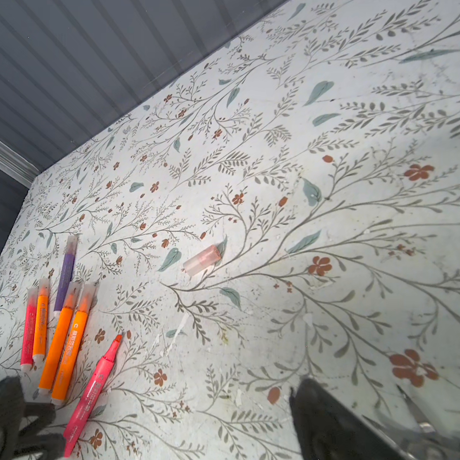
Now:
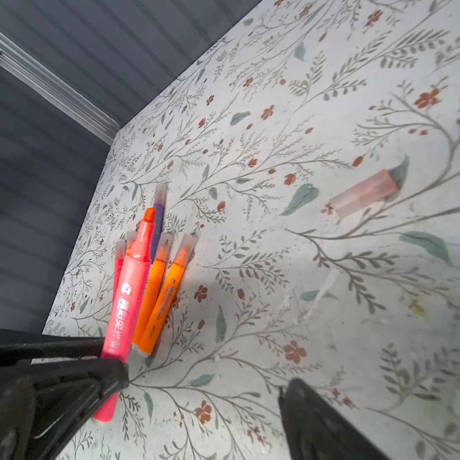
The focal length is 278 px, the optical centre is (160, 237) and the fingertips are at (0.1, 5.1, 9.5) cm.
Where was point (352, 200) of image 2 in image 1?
[196, 264]
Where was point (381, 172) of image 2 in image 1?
[212, 245]
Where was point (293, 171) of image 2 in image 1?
[167, 237]
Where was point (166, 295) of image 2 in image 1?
[72, 339]
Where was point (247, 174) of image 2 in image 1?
[138, 235]
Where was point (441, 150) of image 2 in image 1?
[241, 234]
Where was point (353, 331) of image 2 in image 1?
[193, 358]
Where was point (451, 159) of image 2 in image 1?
[245, 241]
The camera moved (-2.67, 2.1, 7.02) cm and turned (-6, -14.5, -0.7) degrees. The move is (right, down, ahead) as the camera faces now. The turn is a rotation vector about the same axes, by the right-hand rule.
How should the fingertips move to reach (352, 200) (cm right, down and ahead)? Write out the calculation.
Match in image 1: (196, 264)
Lens distortion: small
Without the rotation = (196, 264) rotated by (6, 14.5, 0.7) degrees = (271, 236)
Parallax in x = 271 − 352 = -81 px
Pixels from centre = 271 − 160 = 111 px
Depth = (focal length × move right − pixels from centre × move ahead) ÷ parallax = (278 × (-2.67) − 111 × 7.02) ÷ (-81) = (-742.26 − 779.22) ÷ (-81) = -1521.48 ÷ (-81) = 18.8 cm
Right of the camera ≈ 13.1 cm
Down from the camera ≈ -2.3 cm
From the fingertips = (right, down, depth) − fingertips = (13.1, -2.3, 18.8) − (0.1, 5.1, 9.5) = (13.0, -7.4, 9.3) cm
Between the fingers? no
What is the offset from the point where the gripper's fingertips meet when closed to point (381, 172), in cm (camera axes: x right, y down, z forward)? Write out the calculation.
Match in image 1: (212, 245)
Lens distortion: small
Without the rotation = (212, 245) rotated by (6, 14.5, 0.7) degrees = (291, 216)
Parallax in x = 291 − 381 = -90 px
Pixels from centre = 291 − 160 = 131 px
Depth = (focal length × move right − pixels from centre × move ahead) ÷ parallax = (278 × (-2.67) − 131 × 7.02) ÷ (-90) = (-742.26 − 919.62) ÷ (-90) = -1661.88 ÷ (-90) = 18.5 cm
Right of the camera ≈ 14.8 cm
Down from the camera ≈ -4.0 cm
From the fingertips = (right, down, depth) − fingertips = (14.8, -4.0, 18.5) − (0.1, 5.1, 9.5) = (14.7, -9.1, 9.0) cm
Between the fingers? no
